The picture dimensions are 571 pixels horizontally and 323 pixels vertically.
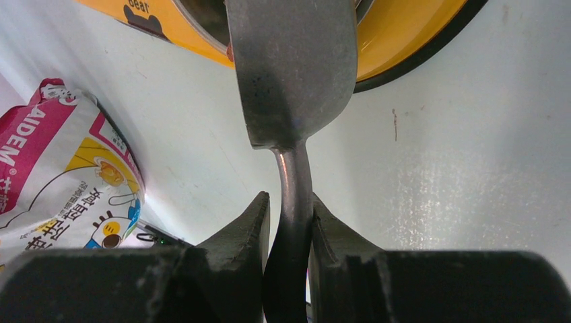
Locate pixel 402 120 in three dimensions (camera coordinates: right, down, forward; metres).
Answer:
(0.077, -0.028, 0.194)

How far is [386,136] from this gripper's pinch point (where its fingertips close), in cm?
10.0

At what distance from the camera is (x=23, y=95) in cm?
64.2

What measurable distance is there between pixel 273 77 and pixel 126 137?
1.536 feet

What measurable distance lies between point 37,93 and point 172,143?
23.5cm

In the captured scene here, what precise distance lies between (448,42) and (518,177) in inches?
3.83

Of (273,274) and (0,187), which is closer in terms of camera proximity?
(273,274)

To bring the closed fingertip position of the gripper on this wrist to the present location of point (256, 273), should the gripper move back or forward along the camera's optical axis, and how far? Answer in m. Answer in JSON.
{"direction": "back", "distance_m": 0.056}

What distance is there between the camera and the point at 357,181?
9.97 inches

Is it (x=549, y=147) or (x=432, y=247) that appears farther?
(x=432, y=247)

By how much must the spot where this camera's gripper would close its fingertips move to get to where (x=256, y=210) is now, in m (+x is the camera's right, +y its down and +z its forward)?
(-0.011, 0.001, -0.036)

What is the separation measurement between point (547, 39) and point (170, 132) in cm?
37.1

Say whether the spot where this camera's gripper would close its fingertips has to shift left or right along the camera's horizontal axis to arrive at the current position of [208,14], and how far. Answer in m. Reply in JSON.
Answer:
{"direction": "left", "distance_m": 0.047}

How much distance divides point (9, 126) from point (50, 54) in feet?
0.416

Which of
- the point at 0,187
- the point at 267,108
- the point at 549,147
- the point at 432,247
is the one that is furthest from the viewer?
the point at 0,187

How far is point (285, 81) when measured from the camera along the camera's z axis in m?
0.090

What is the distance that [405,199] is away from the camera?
237mm

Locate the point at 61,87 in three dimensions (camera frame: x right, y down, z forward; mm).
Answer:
(-351, -116, 445)

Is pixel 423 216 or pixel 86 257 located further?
pixel 423 216

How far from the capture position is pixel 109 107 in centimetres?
43.5

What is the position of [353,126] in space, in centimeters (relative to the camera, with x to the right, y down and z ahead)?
(4.9, -2.6, 21.9)

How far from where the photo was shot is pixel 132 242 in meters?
0.797

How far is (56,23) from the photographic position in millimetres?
360

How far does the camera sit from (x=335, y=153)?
0.809 feet

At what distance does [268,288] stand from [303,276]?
0.013m

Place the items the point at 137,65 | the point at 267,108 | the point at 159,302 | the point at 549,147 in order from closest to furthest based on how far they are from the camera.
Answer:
the point at 159,302, the point at 267,108, the point at 549,147, the point at 137,65

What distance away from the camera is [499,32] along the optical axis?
13.7 cm
